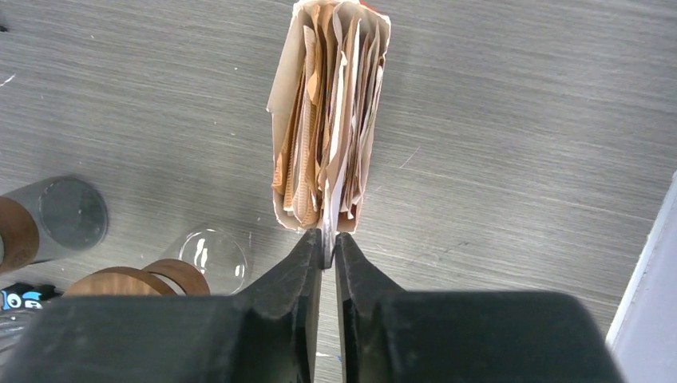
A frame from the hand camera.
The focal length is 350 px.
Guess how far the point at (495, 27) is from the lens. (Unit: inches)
12.2 in.
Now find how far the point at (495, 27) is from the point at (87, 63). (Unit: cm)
40.6 cm.
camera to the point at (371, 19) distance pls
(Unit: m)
0.189 m.
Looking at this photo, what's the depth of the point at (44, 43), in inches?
14.0 in.
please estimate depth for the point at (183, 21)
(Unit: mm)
338 mm.
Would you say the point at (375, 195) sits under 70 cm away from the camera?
Yes.
